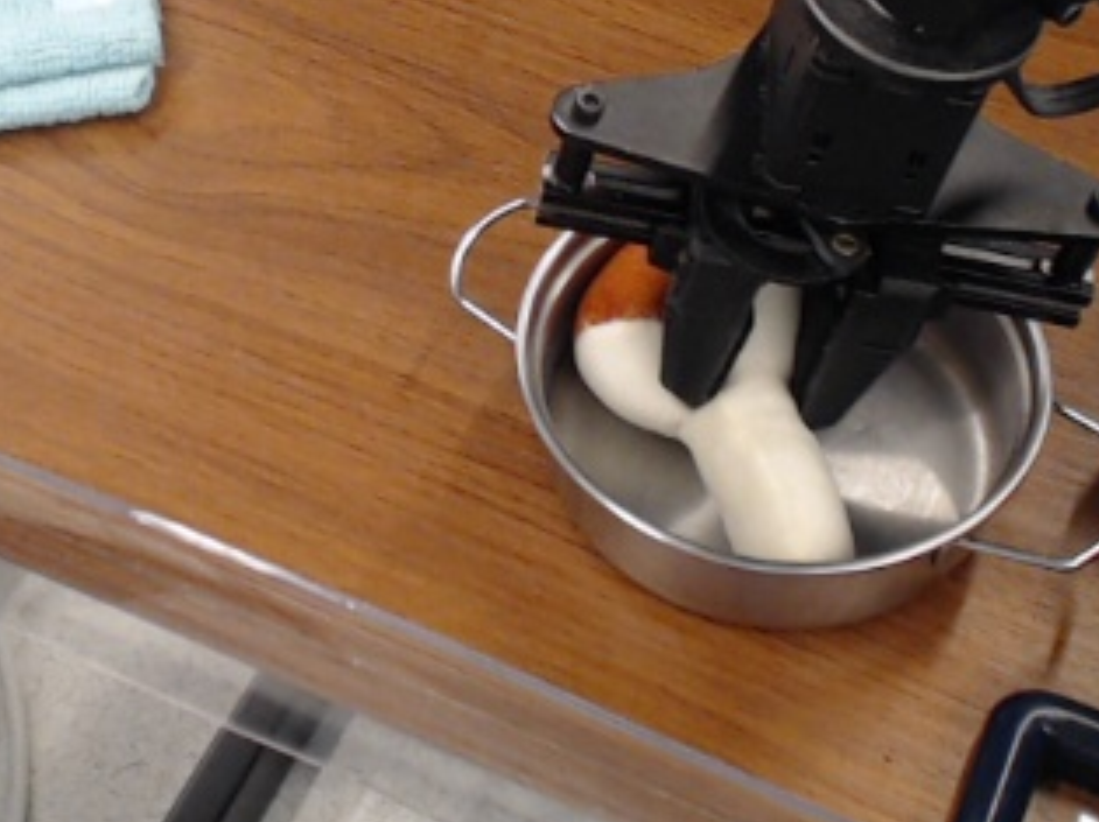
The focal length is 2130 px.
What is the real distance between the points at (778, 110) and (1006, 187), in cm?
4.4
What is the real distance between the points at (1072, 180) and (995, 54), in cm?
5.6
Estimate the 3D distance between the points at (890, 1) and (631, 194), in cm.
7.3
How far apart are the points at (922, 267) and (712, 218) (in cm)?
3.8
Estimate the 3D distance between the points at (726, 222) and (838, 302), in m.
0.04
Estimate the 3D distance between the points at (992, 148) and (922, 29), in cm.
6.2
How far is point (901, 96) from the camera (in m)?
0.34
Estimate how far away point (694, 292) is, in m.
0.38
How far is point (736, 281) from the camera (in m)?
0.37
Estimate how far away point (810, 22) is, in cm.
32.8
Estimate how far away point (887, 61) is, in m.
0.32
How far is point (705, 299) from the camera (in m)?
0.38
